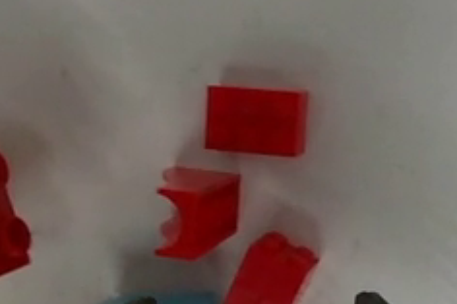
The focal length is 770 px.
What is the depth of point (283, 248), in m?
0.191
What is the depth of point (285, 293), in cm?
18.4
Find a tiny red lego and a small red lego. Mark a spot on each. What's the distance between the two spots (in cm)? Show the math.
Tiny red lego: at (204, 196), depth ≈ 17.4 cm
Small red lego: at (264, 293), depth ≈ 18.6 cm
Offset in the image plane ≈ 2.7 cm
Depth offset = 18.6 − 17.4 = 1.2 cm
Distance = √(offset in the image plane² + depth offset²) = √(2.7² + 1.2²) = 3.0 cm
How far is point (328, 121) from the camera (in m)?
0.189
